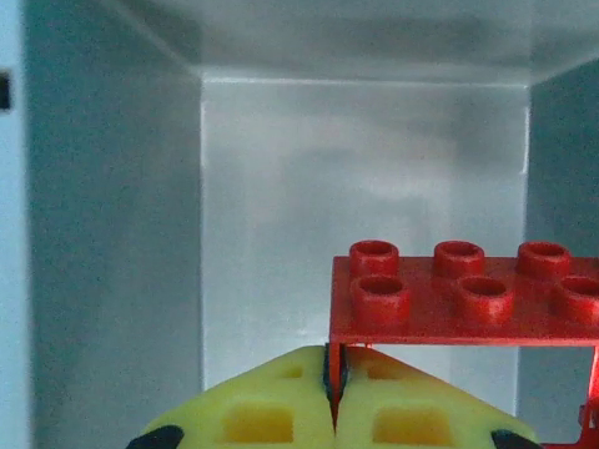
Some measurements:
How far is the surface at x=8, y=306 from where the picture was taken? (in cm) 8.3 cm.
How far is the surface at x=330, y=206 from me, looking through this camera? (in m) Close to 0.191 m.
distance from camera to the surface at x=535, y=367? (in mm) 183 mm.
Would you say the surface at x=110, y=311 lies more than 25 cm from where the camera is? no
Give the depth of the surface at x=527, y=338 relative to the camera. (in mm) The surface at x=527, y=338 sits about 74 mm away.
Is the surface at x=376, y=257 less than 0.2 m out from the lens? yes
